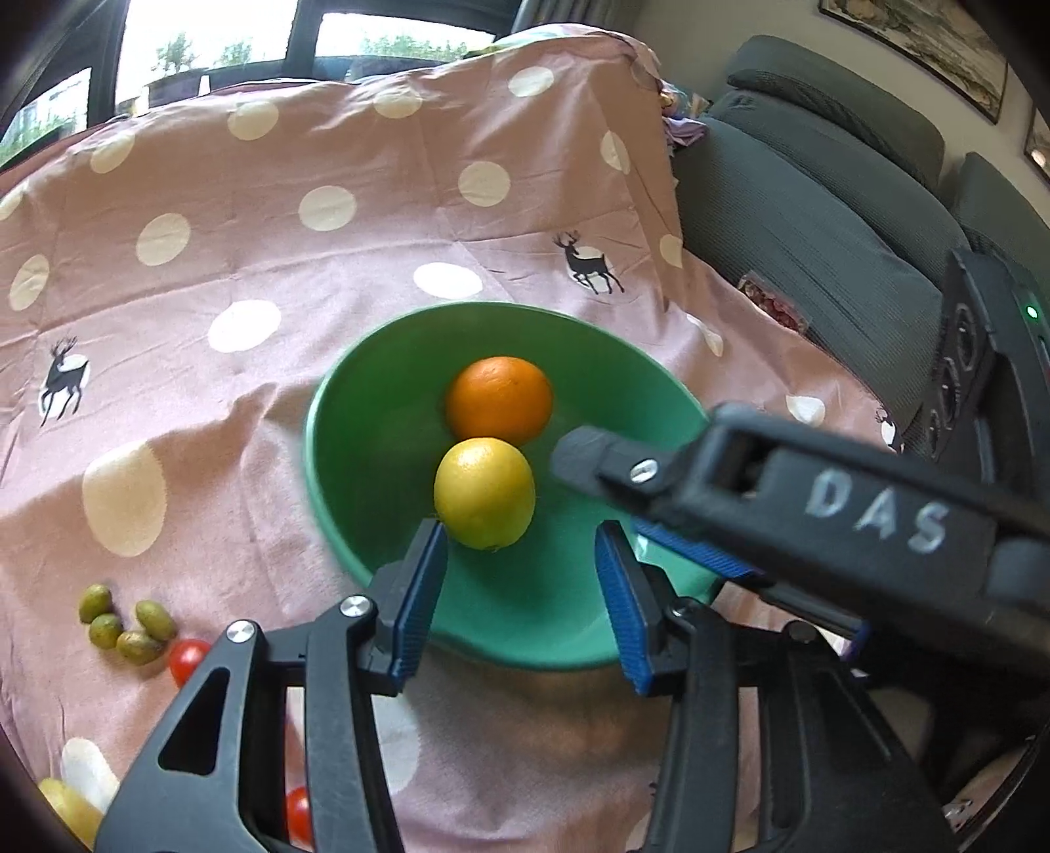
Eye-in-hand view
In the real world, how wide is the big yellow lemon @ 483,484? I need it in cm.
about 4.6 cm
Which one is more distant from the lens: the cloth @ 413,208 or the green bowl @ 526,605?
the cloth
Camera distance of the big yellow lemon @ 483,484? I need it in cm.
about 17.2 cm
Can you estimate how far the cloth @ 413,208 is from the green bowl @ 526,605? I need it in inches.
about 17.2 in
